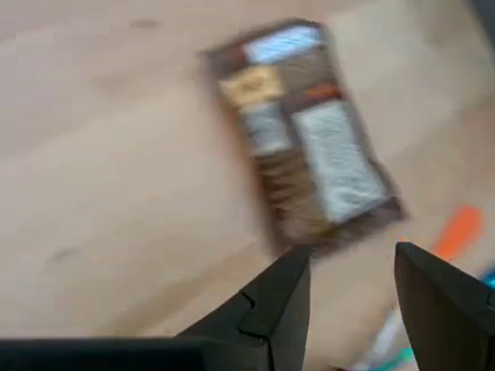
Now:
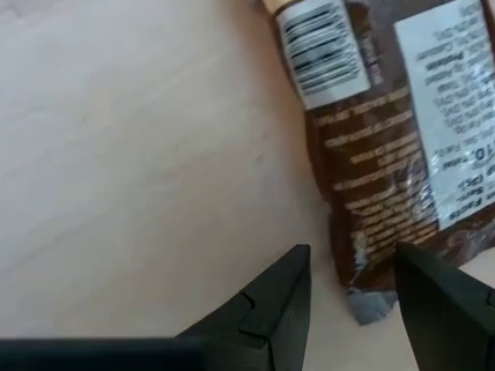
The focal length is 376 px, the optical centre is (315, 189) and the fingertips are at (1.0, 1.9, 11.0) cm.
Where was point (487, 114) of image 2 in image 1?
[356, 160]
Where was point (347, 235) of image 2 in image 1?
[279, 221]
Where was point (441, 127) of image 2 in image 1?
[328, 166]
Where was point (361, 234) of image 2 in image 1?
[286, 219]
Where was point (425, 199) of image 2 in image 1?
[322, 206]
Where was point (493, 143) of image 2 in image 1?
[362, 176]
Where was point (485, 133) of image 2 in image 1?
[356, 170]
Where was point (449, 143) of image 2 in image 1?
[334, 175]
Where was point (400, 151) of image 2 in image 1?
[305, 178]
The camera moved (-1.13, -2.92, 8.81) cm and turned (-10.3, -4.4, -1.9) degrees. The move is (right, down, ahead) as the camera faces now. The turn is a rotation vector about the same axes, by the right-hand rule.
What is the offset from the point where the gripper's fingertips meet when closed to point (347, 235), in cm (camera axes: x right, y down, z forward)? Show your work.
In image 1: (279, 221)
Lens distortion: small
Corrected for the turn = (279, 221) rotated by (10.3, 4.4, 1.9) degrees = (308, 152)
Disparity in y = 152 - 235 = -83 px
Pixels from centre = 152 - 189 = -37 px
Depth = (focal length · move down - pixels from centre · move ahead) / disparity = (376 · (-2.92) - (-37) · 8.81) / (-83) = (-1097.92 - (-325.97)) / (-83) = -771.95 / (-83) = 9.3 cm
Right of the camera = (x - centre x) · depth / focal length = (347 - 315) · 9.3 / 376 = 0.8 cm
Down from the camera = (y - centre y) · depth / focal length = (235 - 189) · 9.3 / 376 = 1.1 cm
Offset = (right, down, depth) - fingertips = (0.8, 1.1, 9.3) - (1.0, 1.9, 11.0) = (-0.2, -0.8, -1.7) cm
Between the fingers? maybe
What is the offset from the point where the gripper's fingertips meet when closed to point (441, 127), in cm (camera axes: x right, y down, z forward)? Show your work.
In image 1: (328, 166)
Lens distortion: small
Corrected for the turn = (328, 166) rotated by (10.3, 4.4, 1.9) degrees = (360, 97)
Disparity in x = 360 - 441 = -81 px
Pixels from centre = 360 - 315 = 45 px
Depth = (focal length · move right - pixels from centre · move ahead) / disparity = (376 · (-1.13) - 45 · 8.81) / (-81) = (-424.88 - 396.45) / (-81) = -821.33 / (-81) = 10.1 cm
Right of the camera = (x - centre x) · depth / focal length = (441 - 315) · 10.1 / 376 = 3.4 cm
Down from the camera = (y - centre y) · depth / focal length = (127 - 189) · 10.1 / 376 = -1.7 cm
Offset = (right, down, depth) - fingertips = (3.4, -1.7, 10.1) - (1.0, 1.9, 11.0) = (2.4, -3.6, -0.9) cm
Between the fingers? no
